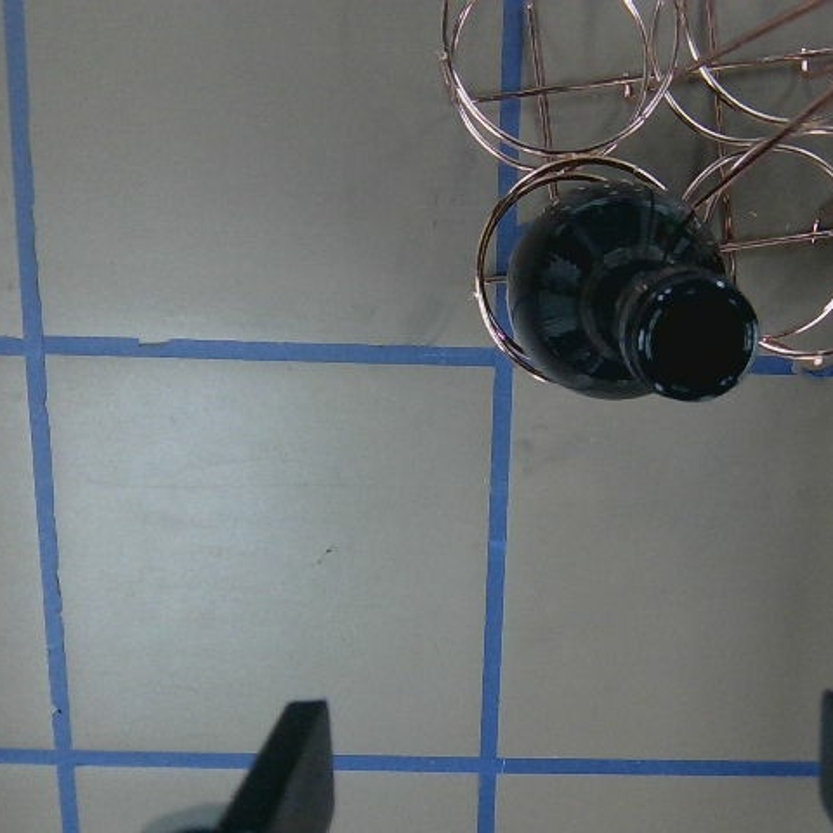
- the bottle at (623, 302) offset from gripper (L/R): Right by 15 mm.
- Wrist camera up/down from the gripper axis toward the bottle at (623, 302): Up.
